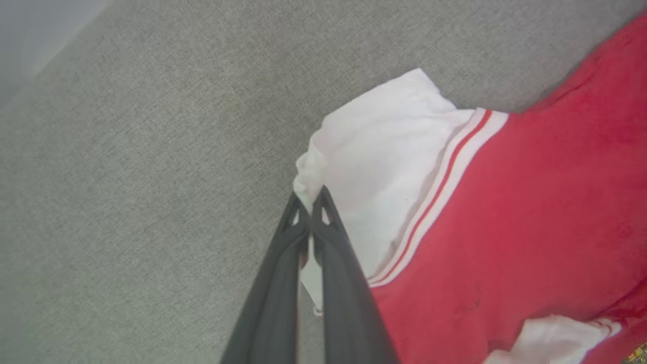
1. How much extra distance from the camera does the surface at (x=540, y=147) have compared with the surface at (x=261, y=289) (centimeters)? A rough figure will do. Return JSON.
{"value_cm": 10}
2. What's the camera depth reading for the surface at (x=290, y=106) (centimeters)? A rough figure will do. Return JSON.
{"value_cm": 16}
3. What distance separates the surface at (x=577, y=45) from the camera (centimeters)? A rough figure will do. Return JSON.
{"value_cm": 16}
